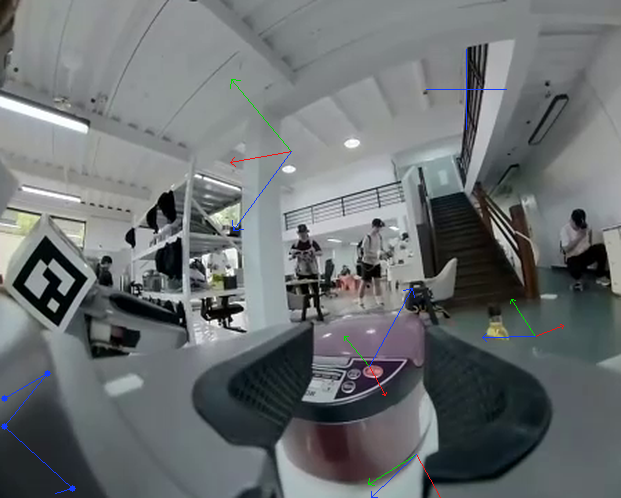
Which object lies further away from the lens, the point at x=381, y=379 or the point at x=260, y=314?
the point at x=260, y=314
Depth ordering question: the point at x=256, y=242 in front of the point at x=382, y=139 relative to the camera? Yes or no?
yes
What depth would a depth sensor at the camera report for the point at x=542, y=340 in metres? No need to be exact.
0.9 m
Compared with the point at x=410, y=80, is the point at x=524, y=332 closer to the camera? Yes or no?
yes
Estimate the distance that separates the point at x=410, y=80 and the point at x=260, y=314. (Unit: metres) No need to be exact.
6.5 m
